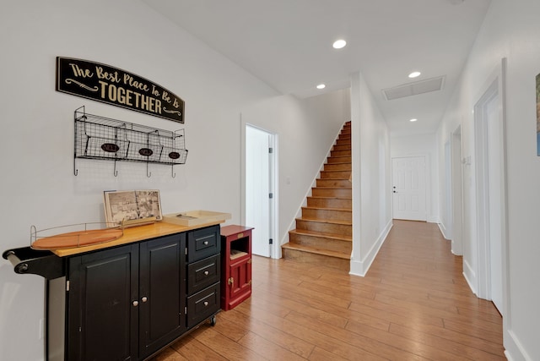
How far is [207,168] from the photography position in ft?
8.21

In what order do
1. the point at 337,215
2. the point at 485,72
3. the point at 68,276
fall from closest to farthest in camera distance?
the point at 68,276 < the point at 485,72 < the point at 337,215

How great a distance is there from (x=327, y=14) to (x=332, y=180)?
10.4ft

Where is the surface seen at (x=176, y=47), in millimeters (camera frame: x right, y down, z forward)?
(-902, -1281, 2232)

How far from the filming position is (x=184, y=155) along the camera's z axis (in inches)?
88.4

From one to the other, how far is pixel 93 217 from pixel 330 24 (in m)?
2.60

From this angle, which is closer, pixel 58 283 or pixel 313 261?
pixel 58 283

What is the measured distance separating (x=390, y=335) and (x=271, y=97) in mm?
3249

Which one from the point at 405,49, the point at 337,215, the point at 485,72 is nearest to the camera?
the point at 485,72

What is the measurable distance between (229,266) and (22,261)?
58.7 inches

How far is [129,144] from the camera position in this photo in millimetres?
1844

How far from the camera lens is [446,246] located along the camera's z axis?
4465 mm

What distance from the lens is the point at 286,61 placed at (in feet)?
9.54

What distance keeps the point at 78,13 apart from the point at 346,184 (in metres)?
4.32

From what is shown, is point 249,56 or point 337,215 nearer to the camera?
point 249,56

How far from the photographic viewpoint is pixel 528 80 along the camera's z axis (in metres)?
1.34

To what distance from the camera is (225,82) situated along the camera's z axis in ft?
9.11

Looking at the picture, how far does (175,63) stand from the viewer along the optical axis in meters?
2.22

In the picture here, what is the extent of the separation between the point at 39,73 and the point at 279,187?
294cm

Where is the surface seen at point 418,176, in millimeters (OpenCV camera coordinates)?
(4735, -135, 7379)

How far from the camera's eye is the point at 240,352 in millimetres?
1677

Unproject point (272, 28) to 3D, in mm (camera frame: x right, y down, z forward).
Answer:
(21, -1499, 2277)

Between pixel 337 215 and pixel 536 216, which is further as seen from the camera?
pixel 337 215
